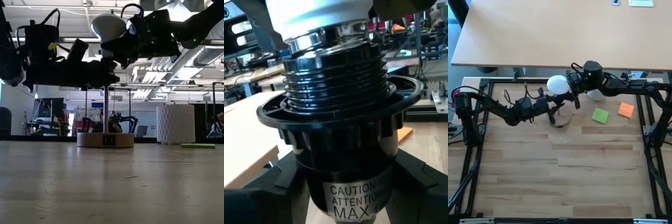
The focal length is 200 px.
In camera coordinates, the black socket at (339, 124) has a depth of 6.0 cm.
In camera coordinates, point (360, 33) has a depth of 6.8 cm.
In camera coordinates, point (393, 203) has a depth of 7.9 cm.
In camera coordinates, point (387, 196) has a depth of 7.8 cm.
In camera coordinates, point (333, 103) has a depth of 6.5 cm.
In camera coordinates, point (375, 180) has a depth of 7.2 cm.
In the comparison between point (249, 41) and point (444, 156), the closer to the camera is point (249, 41).
